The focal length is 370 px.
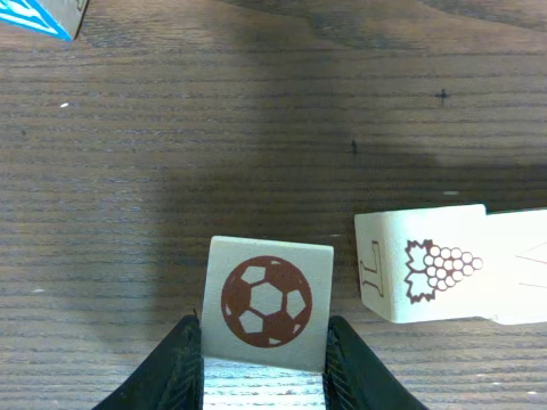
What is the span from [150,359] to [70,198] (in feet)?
0.252

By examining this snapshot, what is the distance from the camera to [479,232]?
4.05 inches

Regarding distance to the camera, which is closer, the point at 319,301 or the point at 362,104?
the point at 319,301

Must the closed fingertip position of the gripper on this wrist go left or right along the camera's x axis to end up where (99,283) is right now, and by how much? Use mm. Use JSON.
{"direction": "left", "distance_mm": 54}

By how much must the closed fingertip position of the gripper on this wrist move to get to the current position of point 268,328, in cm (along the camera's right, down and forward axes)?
(0.3, -0.5, -0.7)

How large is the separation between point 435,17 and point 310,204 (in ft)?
0.275

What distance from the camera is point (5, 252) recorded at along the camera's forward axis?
0.393 ft

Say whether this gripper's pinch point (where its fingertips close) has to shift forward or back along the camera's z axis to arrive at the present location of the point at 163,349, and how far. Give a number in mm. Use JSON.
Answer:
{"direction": "back", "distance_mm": 21}

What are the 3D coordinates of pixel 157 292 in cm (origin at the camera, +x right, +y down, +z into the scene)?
(-3.9, 2.9, 12.4)

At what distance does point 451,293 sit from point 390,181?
0.045 meters

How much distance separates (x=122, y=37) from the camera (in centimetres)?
12.7

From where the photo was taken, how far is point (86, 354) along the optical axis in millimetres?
121

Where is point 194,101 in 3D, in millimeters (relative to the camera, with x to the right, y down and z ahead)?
(-28, -36, 128)

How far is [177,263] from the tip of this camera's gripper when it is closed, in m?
0.044

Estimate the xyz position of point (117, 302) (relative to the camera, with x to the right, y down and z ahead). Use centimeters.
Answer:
(-5.2, 3.3, 12.2)

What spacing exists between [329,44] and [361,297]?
0.297 feet

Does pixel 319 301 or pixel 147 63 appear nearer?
pixel 319 301

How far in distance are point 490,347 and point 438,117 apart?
84 mm

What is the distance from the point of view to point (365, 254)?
4.74 inches

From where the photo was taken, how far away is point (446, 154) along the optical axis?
0.443 feet

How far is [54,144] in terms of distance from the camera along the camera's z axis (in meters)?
0.123

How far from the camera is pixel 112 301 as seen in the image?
4.82 inches

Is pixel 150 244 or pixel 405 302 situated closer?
pixel 405 302

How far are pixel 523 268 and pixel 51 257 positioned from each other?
5.69 inches

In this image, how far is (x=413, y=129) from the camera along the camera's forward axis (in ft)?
0.441
